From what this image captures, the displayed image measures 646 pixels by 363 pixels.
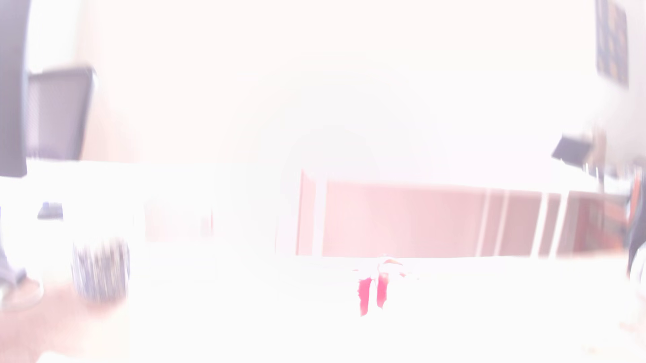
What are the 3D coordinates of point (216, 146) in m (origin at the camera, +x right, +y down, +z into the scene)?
(-0.456, -0.162, 1.481)

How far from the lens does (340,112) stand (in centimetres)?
151.6

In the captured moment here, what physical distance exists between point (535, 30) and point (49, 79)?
1.821m

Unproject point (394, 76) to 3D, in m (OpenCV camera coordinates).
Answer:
(0.207, -0.432, 1.513)

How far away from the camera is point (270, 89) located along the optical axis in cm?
146.6

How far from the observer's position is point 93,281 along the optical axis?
0.356 m

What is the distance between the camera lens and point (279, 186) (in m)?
1.536

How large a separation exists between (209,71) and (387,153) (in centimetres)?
74.2

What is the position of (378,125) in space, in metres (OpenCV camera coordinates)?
(0.145, -0.241, 1.546)

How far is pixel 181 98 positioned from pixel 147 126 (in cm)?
17.3

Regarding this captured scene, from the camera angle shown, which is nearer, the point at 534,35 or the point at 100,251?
the point at 100,251

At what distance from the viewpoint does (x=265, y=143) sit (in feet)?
4.933

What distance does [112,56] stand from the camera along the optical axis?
132.9 cm

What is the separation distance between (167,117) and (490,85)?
50.75 inches

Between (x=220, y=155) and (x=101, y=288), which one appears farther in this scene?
(x=220, y=155)

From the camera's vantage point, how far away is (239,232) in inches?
60.79

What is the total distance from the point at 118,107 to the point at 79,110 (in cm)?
82.8

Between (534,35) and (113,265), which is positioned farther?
(534,35)

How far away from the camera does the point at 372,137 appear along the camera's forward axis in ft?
5.091

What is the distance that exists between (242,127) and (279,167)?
0.204 m

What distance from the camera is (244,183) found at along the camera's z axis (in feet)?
4.983
